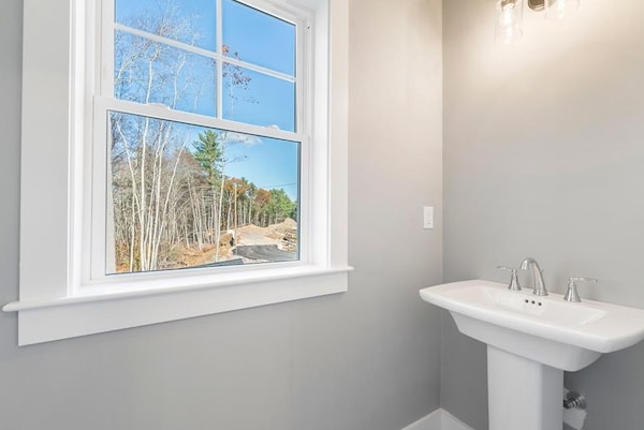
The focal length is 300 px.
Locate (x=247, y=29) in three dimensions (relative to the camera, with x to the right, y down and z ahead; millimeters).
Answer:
(-303, -757, 1247)

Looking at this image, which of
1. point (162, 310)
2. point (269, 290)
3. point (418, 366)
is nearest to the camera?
point (162, 310)

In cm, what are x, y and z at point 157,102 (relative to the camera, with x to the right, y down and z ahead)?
(-57, -39, 107)

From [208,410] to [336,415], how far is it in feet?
1.84

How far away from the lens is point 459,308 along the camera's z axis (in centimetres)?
104

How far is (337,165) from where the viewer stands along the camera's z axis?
1287 millimetres

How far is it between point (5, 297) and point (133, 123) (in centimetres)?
58

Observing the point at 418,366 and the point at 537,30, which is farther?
the point at 418,366

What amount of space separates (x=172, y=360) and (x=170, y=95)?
89 centimetres

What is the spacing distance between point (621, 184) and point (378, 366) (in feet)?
3.95

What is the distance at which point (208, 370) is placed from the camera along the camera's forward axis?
3.34ft

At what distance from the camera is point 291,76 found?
135 centimetres

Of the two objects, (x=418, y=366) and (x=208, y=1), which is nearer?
(x=208, y=1)

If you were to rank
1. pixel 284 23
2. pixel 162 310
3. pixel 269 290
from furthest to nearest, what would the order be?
pixel 284 23 → pixel 269 290 → pixel 162 310

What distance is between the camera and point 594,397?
1126mm

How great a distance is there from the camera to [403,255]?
1510 millimetres

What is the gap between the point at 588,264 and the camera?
113 centimetres

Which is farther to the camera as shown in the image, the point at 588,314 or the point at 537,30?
the point at 537,30

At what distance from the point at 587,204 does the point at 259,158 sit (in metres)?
1.29

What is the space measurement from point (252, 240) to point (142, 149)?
0.50 meters

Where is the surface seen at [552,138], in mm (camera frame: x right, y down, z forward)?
(952, -315, 1228)

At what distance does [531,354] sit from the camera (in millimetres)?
957

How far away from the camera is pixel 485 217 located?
1466 millimetres
